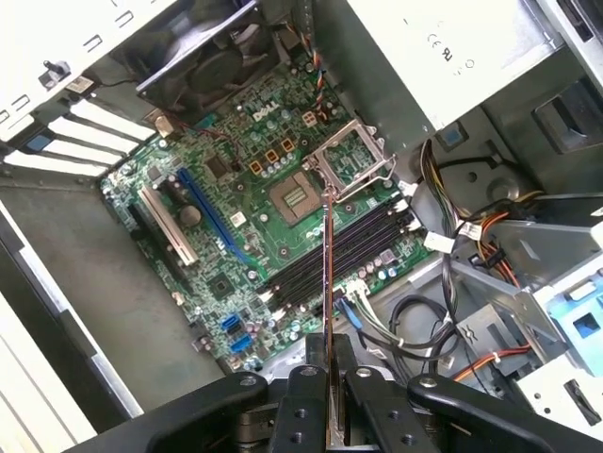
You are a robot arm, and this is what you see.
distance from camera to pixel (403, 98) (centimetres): 22
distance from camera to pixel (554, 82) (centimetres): 23
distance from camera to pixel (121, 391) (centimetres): 22
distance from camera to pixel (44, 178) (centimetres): 30
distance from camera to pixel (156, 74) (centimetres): 22
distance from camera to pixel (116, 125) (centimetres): 31
